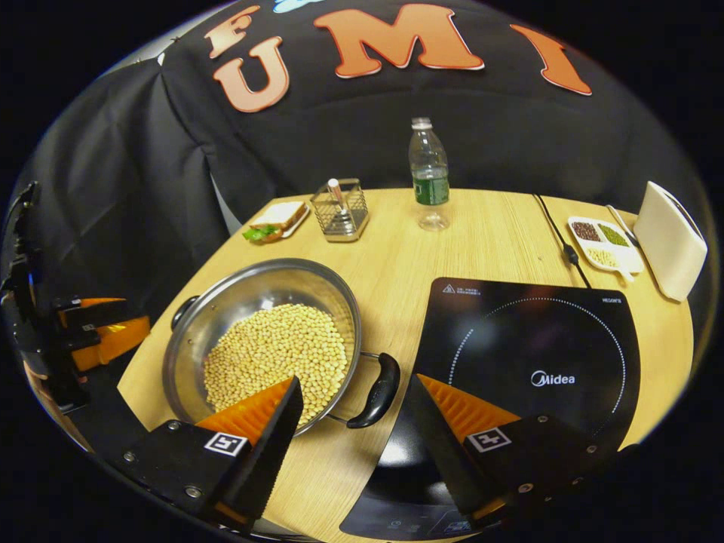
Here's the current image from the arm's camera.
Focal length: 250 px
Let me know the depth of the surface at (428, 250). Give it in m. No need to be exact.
Its depth is about 0.39 m.
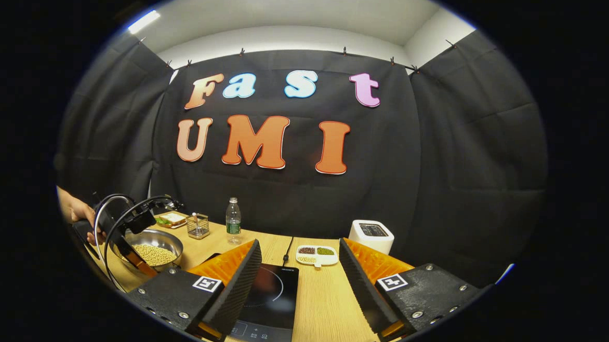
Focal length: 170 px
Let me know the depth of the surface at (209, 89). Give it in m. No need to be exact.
Its depth is about 0.80 m.
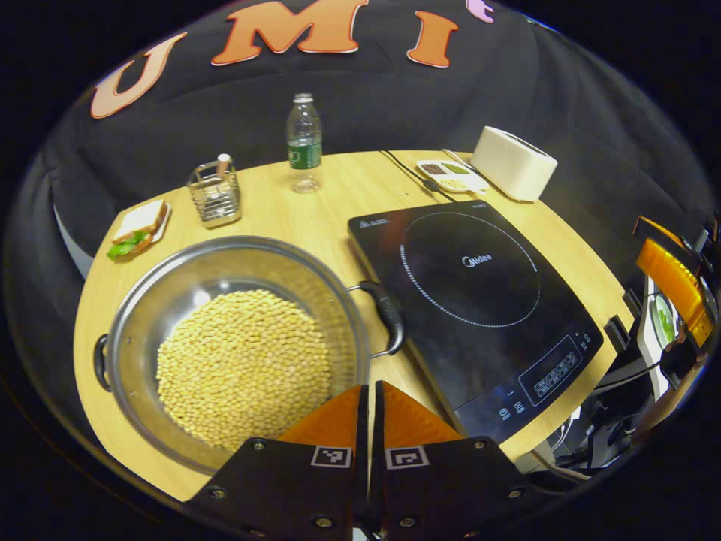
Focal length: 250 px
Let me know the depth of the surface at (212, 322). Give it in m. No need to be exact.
Its depth is about 0.23 m.
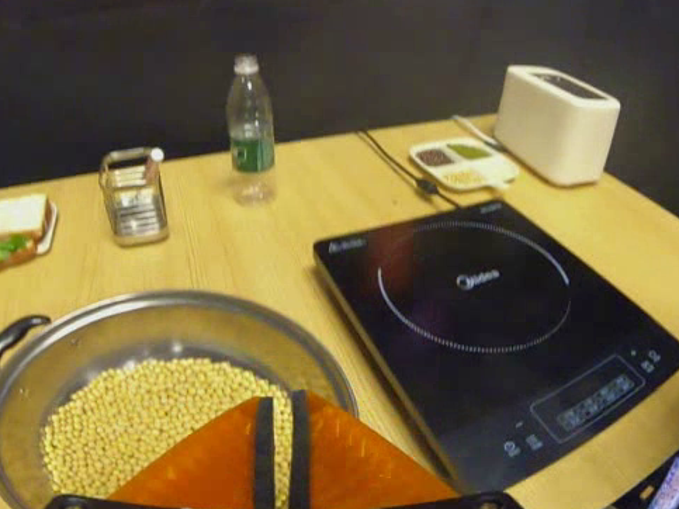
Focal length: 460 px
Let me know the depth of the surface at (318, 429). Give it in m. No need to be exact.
Its depth is about 0.12 m.
